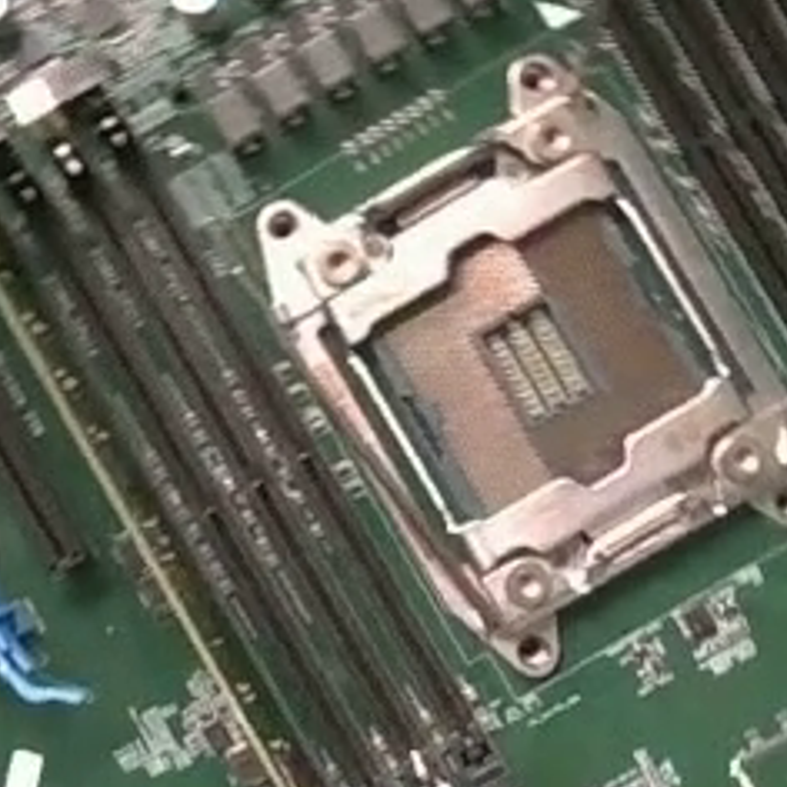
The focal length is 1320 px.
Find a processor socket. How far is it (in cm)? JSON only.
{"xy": [531, 355], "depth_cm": 25.0}
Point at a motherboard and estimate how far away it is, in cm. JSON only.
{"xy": [338, 321], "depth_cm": 24.8}
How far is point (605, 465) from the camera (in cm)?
24.7
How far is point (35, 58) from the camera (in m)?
0.26
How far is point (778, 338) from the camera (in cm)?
25.0
